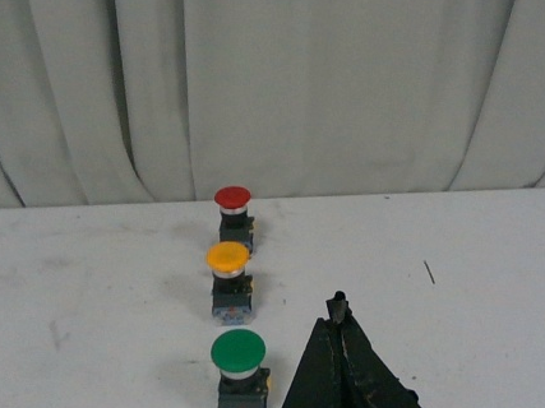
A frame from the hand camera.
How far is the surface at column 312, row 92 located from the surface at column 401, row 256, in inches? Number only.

8.3

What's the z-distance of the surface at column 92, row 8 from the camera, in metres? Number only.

0.515

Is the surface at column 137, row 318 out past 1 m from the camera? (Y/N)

N

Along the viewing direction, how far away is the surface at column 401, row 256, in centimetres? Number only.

56.5

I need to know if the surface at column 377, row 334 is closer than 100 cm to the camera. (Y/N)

Y

